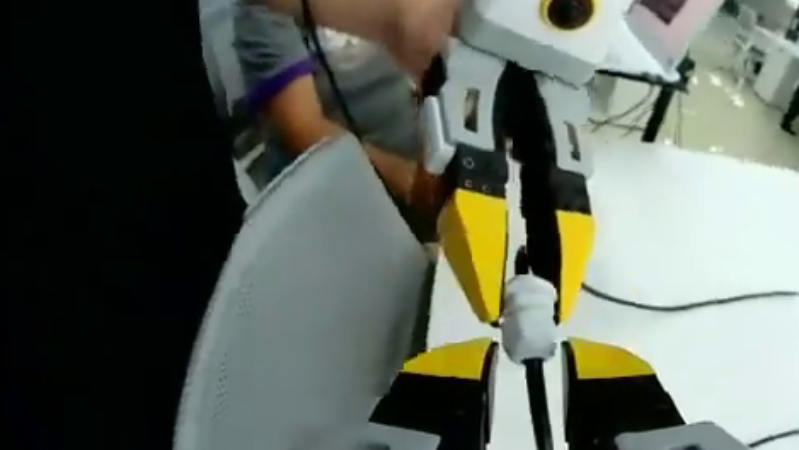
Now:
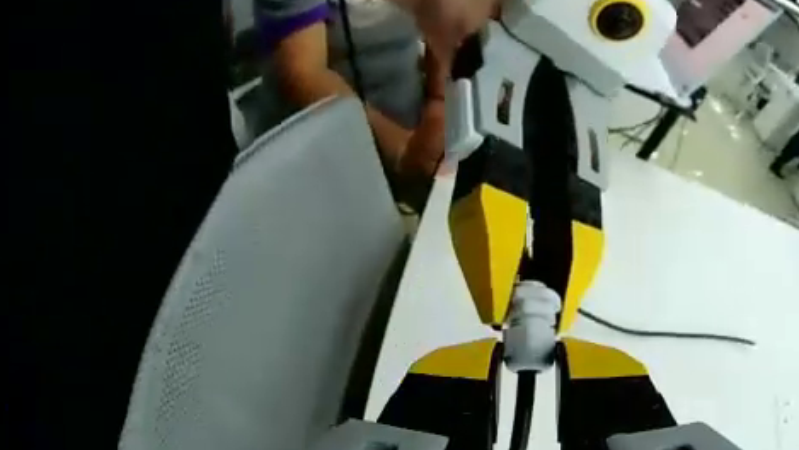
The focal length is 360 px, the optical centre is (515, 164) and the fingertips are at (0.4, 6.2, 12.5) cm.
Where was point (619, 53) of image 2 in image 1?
[579, 41]
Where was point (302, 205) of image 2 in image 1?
[317, 246]
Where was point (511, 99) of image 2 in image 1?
[479, 106]
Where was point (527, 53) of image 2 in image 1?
[491, 61]
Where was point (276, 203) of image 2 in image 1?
[291, 248]
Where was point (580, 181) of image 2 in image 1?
[561, 172]
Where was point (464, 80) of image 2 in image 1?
[430, 98]
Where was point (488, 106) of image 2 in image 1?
[455, 117]
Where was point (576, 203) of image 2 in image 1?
[561, 194]
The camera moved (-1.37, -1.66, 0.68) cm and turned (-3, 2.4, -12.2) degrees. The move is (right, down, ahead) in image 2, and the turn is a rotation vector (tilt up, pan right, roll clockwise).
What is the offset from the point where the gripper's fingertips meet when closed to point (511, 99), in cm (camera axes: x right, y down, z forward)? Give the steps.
In image 1: (479, 106)
Lens distortion: small
Corrected for the turn = (479, 106) rotated by (3, -2.4, 12.2) degrees = (479, 78)
Disparity in x = 479 - 511 = -32 px
Pixels from centre = 479 - 515 = -36 px
Depth = (focal length · move right - pixels from centre · move ahead) / disparity = (360 · (-1.37) - (-36) · 0.68) / (-32) = (-493.2 - (-24.48)) / (-32) = -468.72 / (-32) = 14.6 cm
Right of the camera = (x - centre x) · depth / focal length = (511 - 515) · 14.6 / 360 = -0.2 cm
Down from the camera = (y - centre y) · depth / focal length = (99 - 164) · 14.6 / 360 = -2.6 cm
Offset = (right, down, depth) - fingertips = (-0.2, -2.6, 14.6) - (0.4, 6.2, 12.5) = (-0.6, -8.8, 2.1) cm
Would closing now pinch that exact spot? no
